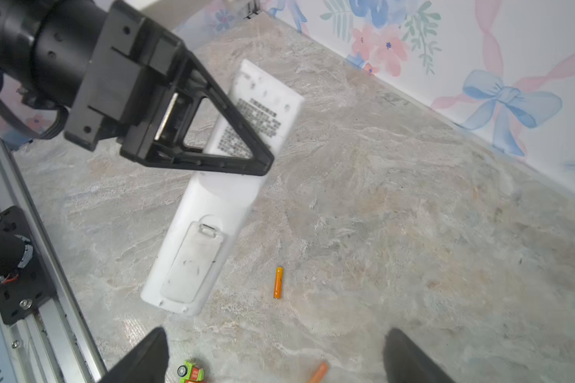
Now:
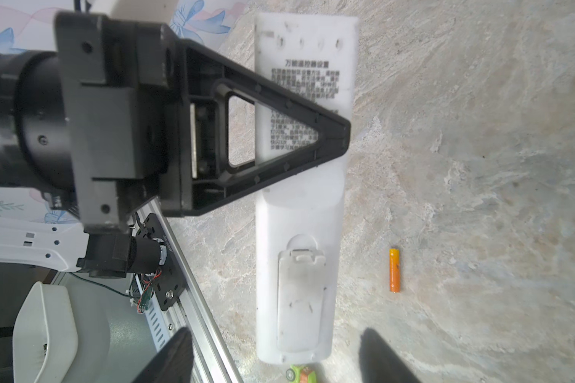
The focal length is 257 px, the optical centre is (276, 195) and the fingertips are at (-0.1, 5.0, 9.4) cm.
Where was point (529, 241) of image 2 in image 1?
[352, 269]
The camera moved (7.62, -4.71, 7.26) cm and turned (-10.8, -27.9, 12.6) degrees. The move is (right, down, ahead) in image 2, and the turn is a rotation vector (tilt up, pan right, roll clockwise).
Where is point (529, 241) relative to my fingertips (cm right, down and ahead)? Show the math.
Same point in image 1: (352, 269)
Lens distortion: small, but non-square pixels can throw off triangulation
Estimated depth ≈ 23.1 cm
Right of the camera ≈ 22.9 cm
Down from the camera ≈ 3.8 cm
Offset = (right, down, depth) − fingertips = (22.9, 3.8, 23.1) − (-0.1, 5.0, 9.4) = (23.0, -1.2, 13.7) cm
Is that point where the fingertips would close? no
